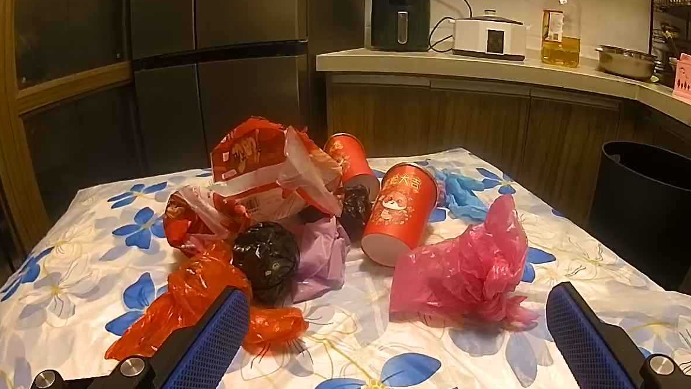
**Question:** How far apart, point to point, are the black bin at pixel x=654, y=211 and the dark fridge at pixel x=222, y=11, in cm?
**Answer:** Approximately 111.3 cm.

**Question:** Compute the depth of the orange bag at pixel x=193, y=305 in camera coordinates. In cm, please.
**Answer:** It's roughly 21.1 cm from the lens.

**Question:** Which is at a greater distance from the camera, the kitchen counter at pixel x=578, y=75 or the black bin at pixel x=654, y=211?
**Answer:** The kitchen counter.

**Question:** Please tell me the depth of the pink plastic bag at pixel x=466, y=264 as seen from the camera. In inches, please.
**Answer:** Its depth is about 10.6 in.

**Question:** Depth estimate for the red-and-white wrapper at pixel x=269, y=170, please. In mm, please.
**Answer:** Close to 307 mm.

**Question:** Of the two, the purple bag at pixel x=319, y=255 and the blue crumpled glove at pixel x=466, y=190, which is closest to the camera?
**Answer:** It's the purple bag.

